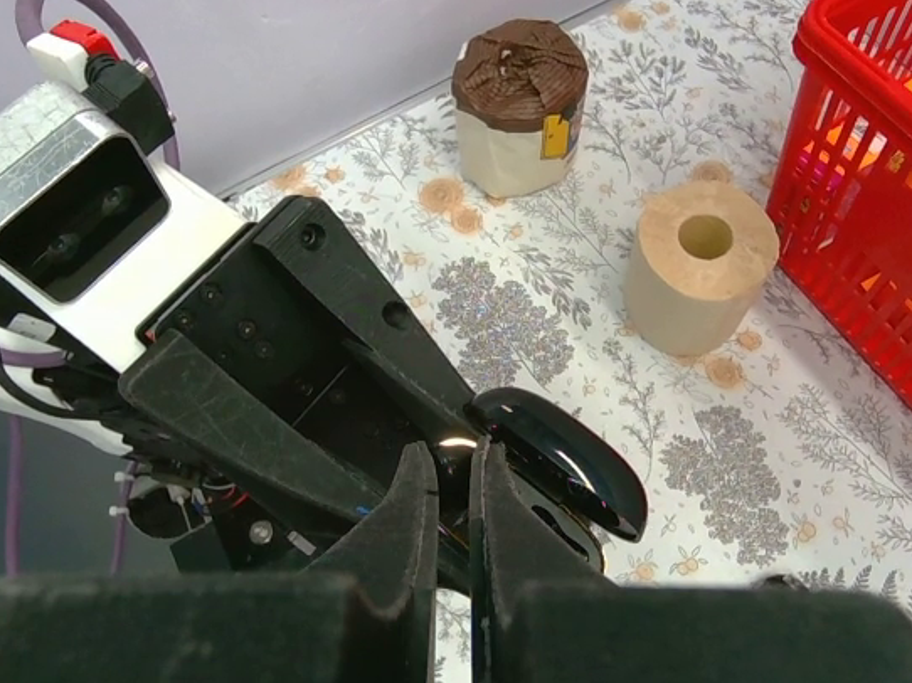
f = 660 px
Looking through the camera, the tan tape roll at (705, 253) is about 52.0cm away.
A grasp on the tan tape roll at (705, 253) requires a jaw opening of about 10.0cm.
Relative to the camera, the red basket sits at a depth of 43.2cm.
